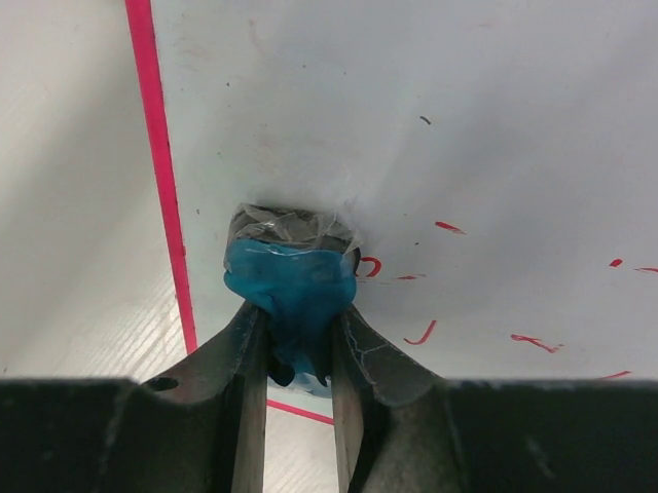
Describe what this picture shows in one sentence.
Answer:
A dark two-fingered gripper holds a blue object with clear, crinkled plastic at its top over a white surface with red marks and a pinkish-red stripe along its edge.
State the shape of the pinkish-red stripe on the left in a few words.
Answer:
A long, narrow straight band
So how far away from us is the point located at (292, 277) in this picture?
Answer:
4.5 inches or so.
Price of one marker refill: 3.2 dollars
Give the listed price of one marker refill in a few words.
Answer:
3.2 dollars
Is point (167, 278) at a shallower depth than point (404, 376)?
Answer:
nope
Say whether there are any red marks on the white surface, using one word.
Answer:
Yes
